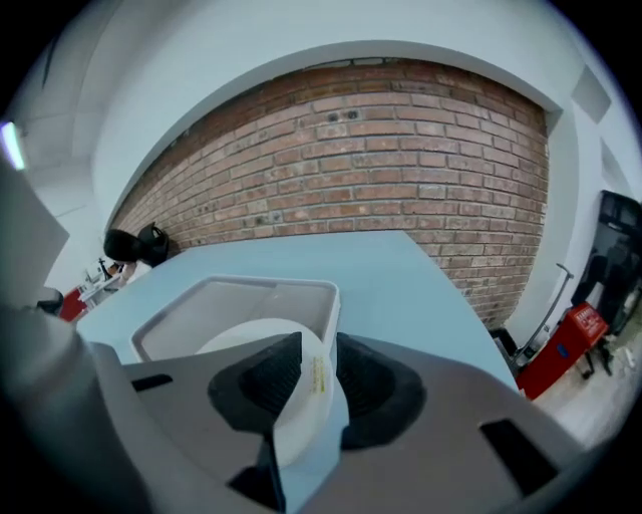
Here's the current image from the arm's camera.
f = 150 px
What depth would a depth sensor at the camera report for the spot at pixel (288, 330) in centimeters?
Approximately 16.5cm.
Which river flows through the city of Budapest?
The Danube
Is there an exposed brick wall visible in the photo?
Yes, there is.
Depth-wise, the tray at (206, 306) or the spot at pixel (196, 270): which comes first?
The tray at (206, 306).
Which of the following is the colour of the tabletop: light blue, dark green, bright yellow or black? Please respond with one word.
Blue
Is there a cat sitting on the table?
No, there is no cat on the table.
